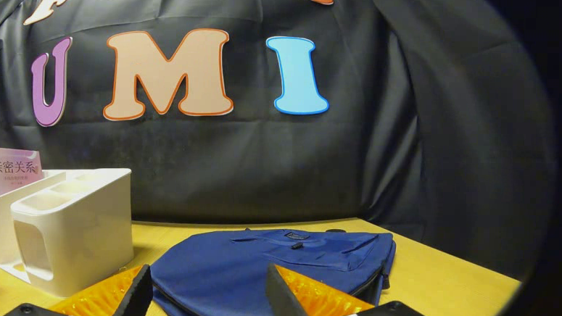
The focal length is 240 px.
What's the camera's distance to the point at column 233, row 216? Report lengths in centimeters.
64.9 cm.
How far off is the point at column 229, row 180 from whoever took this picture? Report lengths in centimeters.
63.1 cm.
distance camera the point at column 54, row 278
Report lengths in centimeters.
13.7 cm.
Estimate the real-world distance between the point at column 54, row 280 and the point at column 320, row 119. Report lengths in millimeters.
714 mm.
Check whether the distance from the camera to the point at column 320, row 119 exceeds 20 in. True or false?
True.
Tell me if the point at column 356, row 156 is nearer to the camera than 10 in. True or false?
False.
